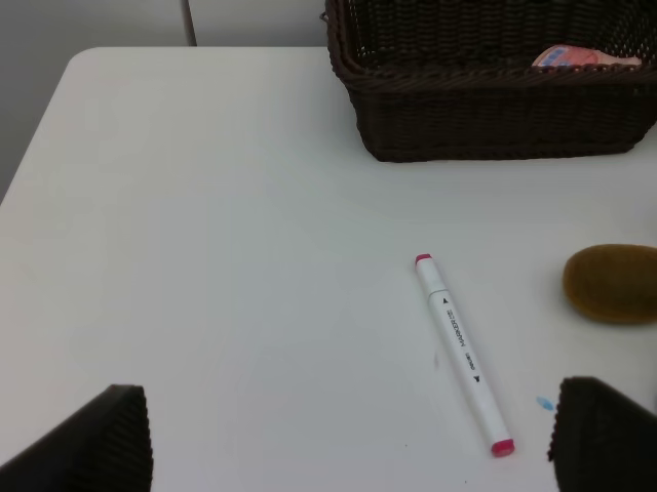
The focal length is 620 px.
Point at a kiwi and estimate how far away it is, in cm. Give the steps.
Pixel: (613, 282)
Endpoints: (609, 244), (609, 323)
Apparent span = 323 - 244 = 79 px
Actual span: about 5.8 cm
Depth = focal length * actual span / apparent span = 620 * 5.8 / 79 = 45.5 cm
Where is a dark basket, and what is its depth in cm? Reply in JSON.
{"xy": [493, 134], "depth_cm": 52.6}
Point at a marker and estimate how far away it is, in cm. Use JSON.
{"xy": [462, 354], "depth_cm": 40.4}
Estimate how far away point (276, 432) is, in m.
0.38
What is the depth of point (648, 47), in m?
0.59
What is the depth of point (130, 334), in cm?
43.3
